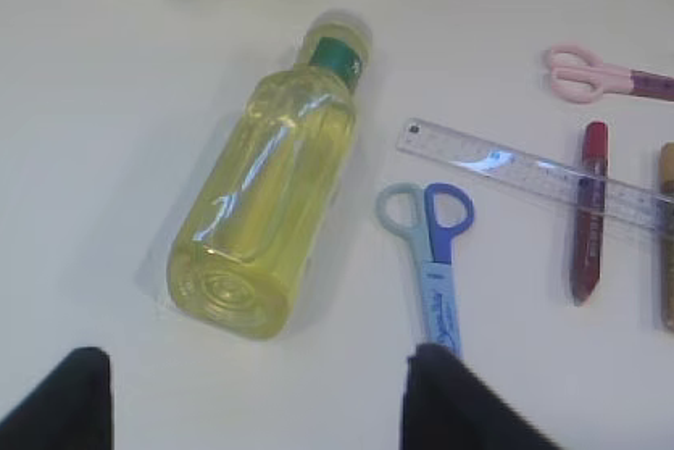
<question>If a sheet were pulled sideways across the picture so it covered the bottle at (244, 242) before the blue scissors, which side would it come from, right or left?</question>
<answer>left</answer>
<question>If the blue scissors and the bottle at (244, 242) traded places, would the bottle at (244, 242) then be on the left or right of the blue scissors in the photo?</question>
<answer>right</answer>
